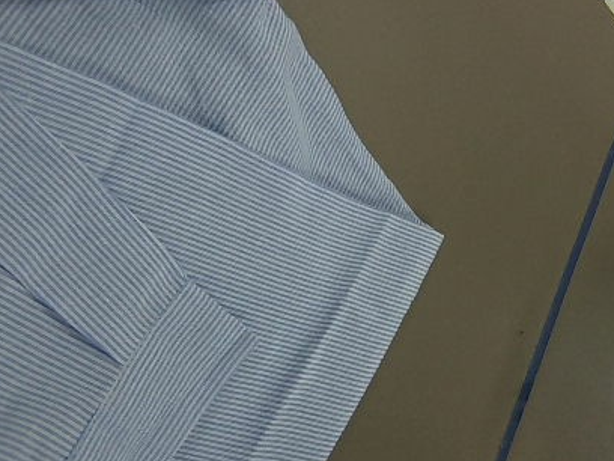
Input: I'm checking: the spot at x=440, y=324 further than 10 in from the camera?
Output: yes
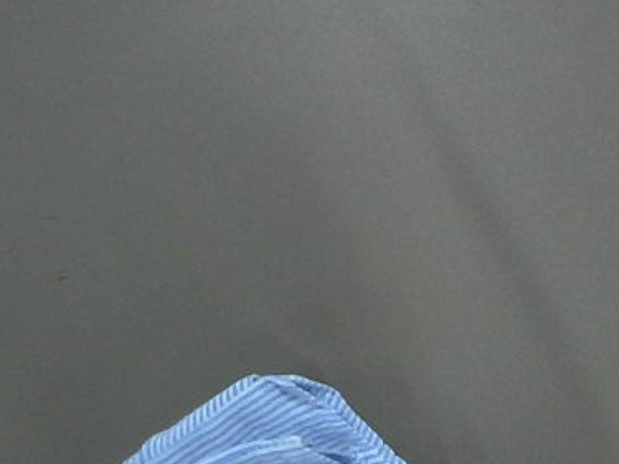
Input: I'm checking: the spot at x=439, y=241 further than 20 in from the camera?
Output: no
